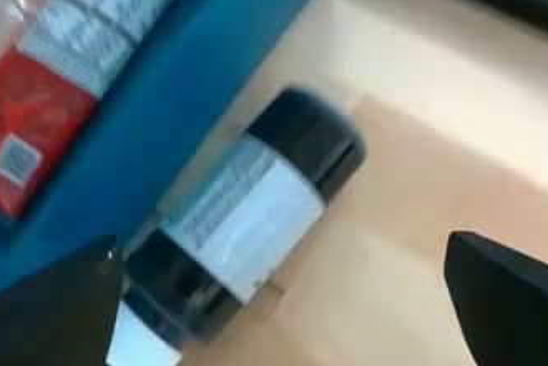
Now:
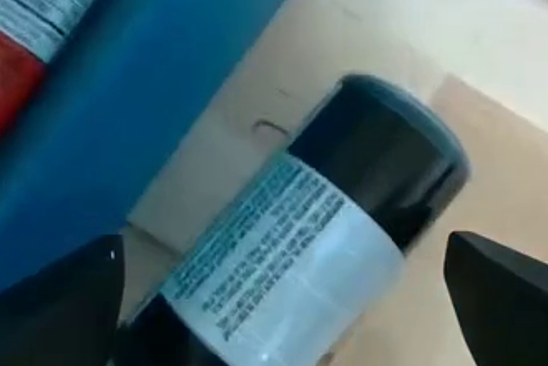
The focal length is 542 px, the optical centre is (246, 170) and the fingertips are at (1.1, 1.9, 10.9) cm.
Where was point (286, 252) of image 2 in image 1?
[238, 192]
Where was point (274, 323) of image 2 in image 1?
[231, 235]
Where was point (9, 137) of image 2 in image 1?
[72, 147]
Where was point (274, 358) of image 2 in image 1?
[232, 261]
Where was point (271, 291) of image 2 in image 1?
[229, 215]
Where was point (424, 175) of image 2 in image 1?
[333, 149]
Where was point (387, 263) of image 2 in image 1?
[309, 203]
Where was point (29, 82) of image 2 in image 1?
[86, 110]
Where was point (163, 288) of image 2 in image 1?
[161, 224]
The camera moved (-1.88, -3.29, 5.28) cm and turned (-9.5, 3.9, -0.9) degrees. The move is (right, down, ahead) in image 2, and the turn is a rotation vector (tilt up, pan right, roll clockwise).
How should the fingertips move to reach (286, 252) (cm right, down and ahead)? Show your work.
Match in image 1: (238, 192)
Lens distortion: small
Without the rotation = (238, 192) rotated by (9.5, -3.9, 0.9) degrees = (201, 101)
Shift in y = 101 - 252 = -151 px
Pixels from centre = 101 - 170 = -69 px
Depth = (focal length * move down - pixels from centre * move ahead) / shift = (542 * (-3.29) - (-69) * 5.28) / (-151) = (-1783.18 - (-364.32)) / (-151) = -1418.86 / (-151) = 9.4 cm
Right of the camera = (x - centre x) * depth / focal length = (286 - 246) * 9.4 / 542 = 0.7 cm
Down from the camera = (y - centre y) * depth / focal length = (252 - 170) * 9.4 / 542 = 1.4 cm
From the fingertips = (right, down, depth) - fingertips = (0.7, 1.4, 9.4) - (1.1, 1.9, 10.9) = (-0.4, -0.5, -1.5) cm
Between the fingers? yes
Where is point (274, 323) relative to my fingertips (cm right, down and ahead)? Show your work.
Match in image 1: (231, 235)
Lens distortion: small
Without the rotation = (231, 235) rotated by (9.5, -3.9, 0.9) degrees = (194, 144)
Shift in y = 144 - 323 = -179 px
Pixels from centre = 144 - 170 = -26 px
Depth = (focal length * move down - pixels from centre * move ahead) / shift = (542 * (-3.29) - (-26) * 5.28) / (-179) = (-1783.18 - (-137.28)) / (-179) = -1645.9 / (-179) = 9.2 cm
Right of the camera = (x - centre x) * depth / focal length = (274 - 246) * 9.2 / 542 = 0.5 cm
Down from the camera = (y - centre y) * depth / focal length = (323 - 170) * 9.2 / 542 = 2.6 cm
From the fingertips = (right, down, depth) - fingertips = (0.5, 2.6, 9.2) - (1.1, 1.9, 10.9) = (-0.6, 0.7, -1.7) cm
Between the fingers? yes
